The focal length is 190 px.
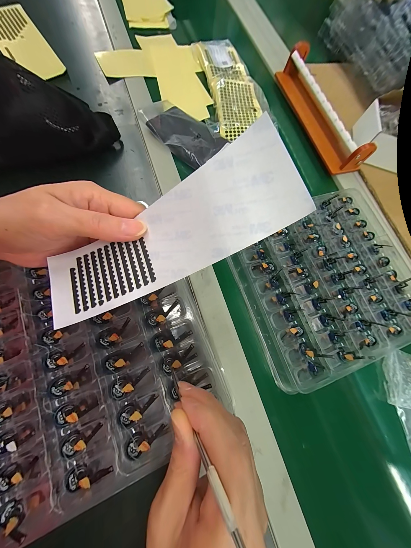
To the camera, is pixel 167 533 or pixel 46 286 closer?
pixel 167 533

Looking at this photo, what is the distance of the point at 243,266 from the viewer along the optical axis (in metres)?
0.28

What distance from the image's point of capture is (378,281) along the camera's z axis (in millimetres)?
293

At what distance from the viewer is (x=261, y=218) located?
114 mm

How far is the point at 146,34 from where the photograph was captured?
436mm

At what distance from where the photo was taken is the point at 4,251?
0.14 metres

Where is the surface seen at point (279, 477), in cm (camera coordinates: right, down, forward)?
(9.0, 25.0, 22.7)

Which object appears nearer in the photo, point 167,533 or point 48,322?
point 167,533

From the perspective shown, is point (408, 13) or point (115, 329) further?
point (408, 13)

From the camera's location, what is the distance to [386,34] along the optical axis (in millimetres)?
403

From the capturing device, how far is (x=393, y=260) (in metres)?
0.30

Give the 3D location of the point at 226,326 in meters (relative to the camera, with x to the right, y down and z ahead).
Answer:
(0.030, 0.076, 0.269)

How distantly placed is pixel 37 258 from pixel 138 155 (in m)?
0.27

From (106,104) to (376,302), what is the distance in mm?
583

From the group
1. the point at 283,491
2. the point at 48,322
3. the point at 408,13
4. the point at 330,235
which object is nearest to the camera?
the point at 48,322

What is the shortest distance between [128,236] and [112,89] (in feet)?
1.42

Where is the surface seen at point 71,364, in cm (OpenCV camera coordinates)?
(-12.7, 8.6, 17.6)

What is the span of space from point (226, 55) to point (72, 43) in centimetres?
32.5

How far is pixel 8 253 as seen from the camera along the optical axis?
142 mm

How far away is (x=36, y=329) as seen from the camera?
0.18 metres

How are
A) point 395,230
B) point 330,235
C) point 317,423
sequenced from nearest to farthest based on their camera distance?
point 330,235
point 395,230
point 317,423

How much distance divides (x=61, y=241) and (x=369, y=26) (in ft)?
2.75

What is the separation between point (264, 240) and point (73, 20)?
0.65 m
